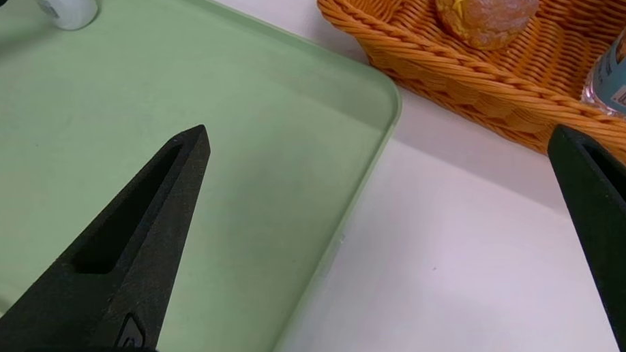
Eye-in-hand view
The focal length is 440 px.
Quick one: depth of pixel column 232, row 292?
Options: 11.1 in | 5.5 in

11.1 in

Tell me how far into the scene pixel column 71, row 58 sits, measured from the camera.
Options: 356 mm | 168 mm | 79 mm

356 mm

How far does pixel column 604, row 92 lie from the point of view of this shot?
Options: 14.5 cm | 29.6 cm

29.6 cm

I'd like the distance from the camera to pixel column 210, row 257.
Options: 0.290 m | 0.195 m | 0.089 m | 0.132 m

0.290 m

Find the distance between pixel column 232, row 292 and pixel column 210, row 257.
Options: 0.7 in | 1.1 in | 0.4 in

1.1 in

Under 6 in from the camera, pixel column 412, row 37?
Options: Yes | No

No

